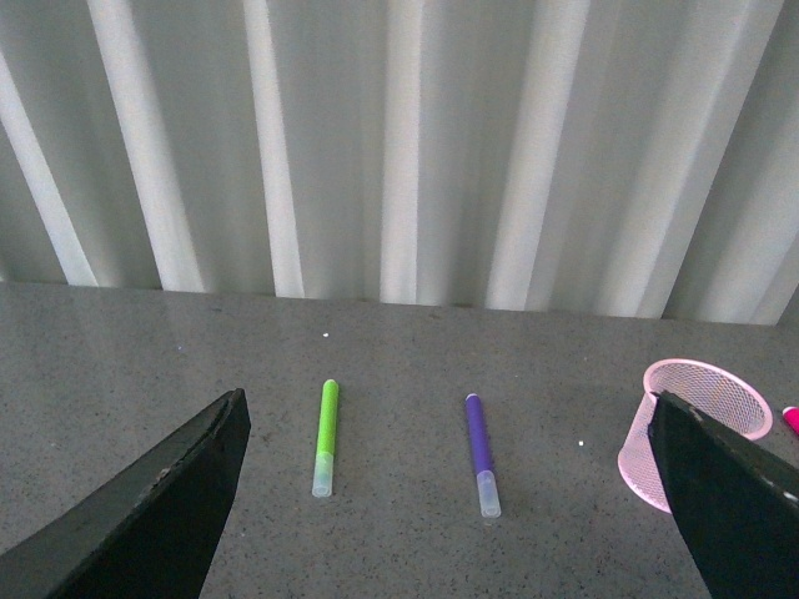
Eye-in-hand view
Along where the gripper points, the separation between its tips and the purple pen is 0.245 metres.
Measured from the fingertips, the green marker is 0.369 metres away.
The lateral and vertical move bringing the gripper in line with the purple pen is 0.065 metres to the right and 0.268 metres down.
